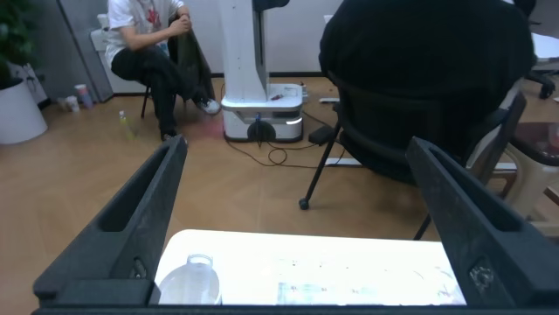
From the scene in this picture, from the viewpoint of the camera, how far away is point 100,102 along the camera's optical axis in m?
2.747

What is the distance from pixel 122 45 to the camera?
189.5cm

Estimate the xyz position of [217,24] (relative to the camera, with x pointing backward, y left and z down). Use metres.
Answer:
(-2.885, 0.590, -1.348)

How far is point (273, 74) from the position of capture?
3173mm

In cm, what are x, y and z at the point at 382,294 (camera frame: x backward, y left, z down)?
(-39.3, -15.1, 19.4)

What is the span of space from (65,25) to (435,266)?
3.033m

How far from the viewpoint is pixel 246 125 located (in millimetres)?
1993

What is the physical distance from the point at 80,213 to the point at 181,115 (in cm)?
117.4

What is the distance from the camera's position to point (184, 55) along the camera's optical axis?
2057mm

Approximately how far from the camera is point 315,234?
4.481 ft

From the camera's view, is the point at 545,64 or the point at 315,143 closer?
the point at 545,64

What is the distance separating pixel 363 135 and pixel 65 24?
8.624ft

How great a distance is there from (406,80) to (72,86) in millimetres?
2952

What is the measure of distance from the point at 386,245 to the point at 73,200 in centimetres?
178.7

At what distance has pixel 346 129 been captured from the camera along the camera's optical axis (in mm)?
1188

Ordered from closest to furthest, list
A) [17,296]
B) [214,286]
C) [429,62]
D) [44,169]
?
[214,286] < [429,62] < [17,296] < [44,169]

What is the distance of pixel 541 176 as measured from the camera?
107.2 centimetres

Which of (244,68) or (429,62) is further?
(244,68)

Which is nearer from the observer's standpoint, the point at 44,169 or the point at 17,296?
the point at 17,296

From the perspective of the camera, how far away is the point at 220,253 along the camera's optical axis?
0.464 m

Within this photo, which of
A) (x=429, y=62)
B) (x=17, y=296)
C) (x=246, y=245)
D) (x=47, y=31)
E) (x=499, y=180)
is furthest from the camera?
(x=47, y=31)

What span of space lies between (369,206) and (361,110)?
2.088ft

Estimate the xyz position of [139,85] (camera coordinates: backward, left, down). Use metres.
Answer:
(-2.824, 1.360, -0.714)
